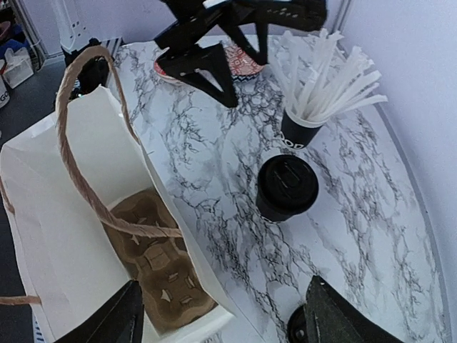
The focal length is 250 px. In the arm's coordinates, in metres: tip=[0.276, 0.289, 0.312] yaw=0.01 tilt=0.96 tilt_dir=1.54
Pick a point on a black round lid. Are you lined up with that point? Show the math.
Black round lid: pixel (288, 180)
Where the gripper would land if lowered straight down: (212, 295)
Offset right in the picture ~ 0.097 m
Offset up in the picture ~ 0.144 m
Picture right, in the arm's axes = (cos(yaw), sin(yaw)) = (cos(0.01), sin(0.01)) = (1.000, 0.010)
Picture up, in the arm's axes = (-sin(yaw), cos(yaw)) = (-0.010, 1.000)
Move = offset right * picture right + offset up * picture up = 0.097 * (1.000, 0.010) + 0.144 * (-0.010, 1.000) = (0.096, 0.145) m
Target = tip + move = (0.276, 0.289) + (0.096, 0.145) = (0.372, 0.434) m
Length of the move = sqrt(0.096**2 + 0.145**2) = 0.174 m
Lined up (within 0.02 m)? 0.174 >= 0.02, so no
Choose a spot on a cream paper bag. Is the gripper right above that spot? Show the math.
Cream paper bag: pixel (115, 153)
Where the gripper would land if lowered straight down: (212, 295)
Offset right in the picture ~ -0.120 m
Offset up in the picture ~ 0.151 m
Picture right, in the arm's axes = (cos(yaw), sin(yaw)) = (cos(0.01), sin(0.01)) = (1.000, 0.010)
Picture up, in the arm's axes = (-sin(yaw), cos(yaw)) = (-0.010, 1.000)
Move = offset right * picture right + offset up * picture up = -0.120 * (1.000, 0.010) + 0.151 * (-0.010, 1.000) = (-0.122, 0.150) m
Target = tip + move = (0.276, 0.289) + (-0.122, 0.150) = (0.154, 0.439) m
Length of the move = sqrt((-0.122)**2 + 0.150**2) = 0.193 m
Lined up (within 0.02 m)? 0.193 >= 0.02, so no
